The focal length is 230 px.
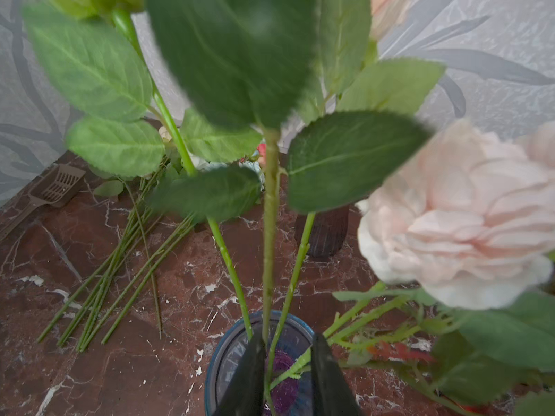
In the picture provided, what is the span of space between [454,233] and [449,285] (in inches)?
0.70

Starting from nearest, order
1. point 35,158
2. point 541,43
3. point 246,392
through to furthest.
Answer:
point 246,392, point 541,43, point 35,158

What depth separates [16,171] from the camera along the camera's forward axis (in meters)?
0.62

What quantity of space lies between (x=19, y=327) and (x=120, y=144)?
20.26 inches

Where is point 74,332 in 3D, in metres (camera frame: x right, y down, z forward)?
(-0.349, 0.201, 0.414)

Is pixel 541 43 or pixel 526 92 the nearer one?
pixel 541 43

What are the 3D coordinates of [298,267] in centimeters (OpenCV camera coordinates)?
(1.5, 4.1, 17.0)

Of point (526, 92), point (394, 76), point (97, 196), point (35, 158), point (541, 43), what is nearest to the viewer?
point (394, 76)

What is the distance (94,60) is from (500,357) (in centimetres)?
21.3

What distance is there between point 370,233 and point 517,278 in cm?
4.6

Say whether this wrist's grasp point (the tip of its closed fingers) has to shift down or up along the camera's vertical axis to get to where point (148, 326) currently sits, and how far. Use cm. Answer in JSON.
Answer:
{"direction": "down", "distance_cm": 14.2}

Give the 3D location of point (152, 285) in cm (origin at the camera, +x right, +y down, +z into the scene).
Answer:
(-23.3, 13.5, 44.6)

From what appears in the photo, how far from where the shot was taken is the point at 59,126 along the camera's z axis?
0.69 m

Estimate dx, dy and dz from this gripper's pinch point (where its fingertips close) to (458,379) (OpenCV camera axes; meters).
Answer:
(0.078, 0.020, 0.007)

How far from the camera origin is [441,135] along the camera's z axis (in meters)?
0.09

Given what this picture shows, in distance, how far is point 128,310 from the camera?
1.413 ft

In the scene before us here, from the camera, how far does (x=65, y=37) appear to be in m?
0.11

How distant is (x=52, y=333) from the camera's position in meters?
0.41

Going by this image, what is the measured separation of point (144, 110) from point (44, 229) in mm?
602

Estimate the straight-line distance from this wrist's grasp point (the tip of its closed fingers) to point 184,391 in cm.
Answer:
37.4

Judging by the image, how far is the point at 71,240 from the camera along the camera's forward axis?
1.680ft

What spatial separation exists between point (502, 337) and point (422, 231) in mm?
51

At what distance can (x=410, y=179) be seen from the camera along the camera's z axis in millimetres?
85

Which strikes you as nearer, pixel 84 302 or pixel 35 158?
pixel 84 302

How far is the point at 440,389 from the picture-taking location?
4.14 inches

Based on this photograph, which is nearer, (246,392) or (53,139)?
(246,392)

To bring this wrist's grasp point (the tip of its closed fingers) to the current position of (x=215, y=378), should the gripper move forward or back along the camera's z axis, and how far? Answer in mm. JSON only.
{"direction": "forward", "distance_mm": 98}
